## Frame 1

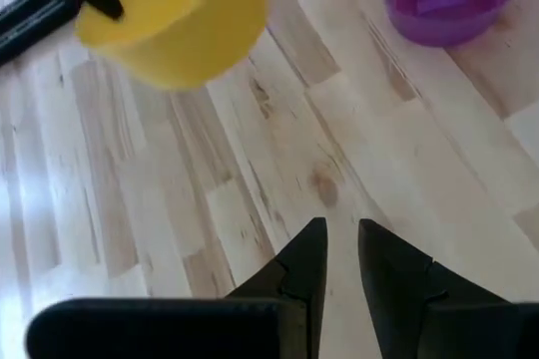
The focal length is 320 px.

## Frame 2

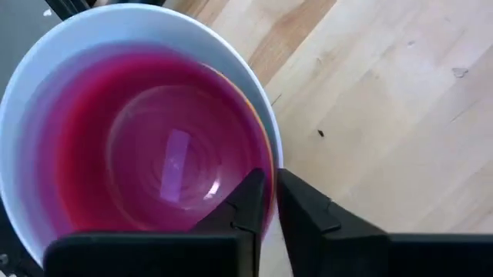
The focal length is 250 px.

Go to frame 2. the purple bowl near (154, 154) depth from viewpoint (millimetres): 155
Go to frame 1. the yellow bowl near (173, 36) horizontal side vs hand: left
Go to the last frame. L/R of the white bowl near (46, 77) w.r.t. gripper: left
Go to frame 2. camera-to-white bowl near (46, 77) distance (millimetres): 118
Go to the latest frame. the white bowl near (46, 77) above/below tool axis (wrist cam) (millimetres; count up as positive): +44
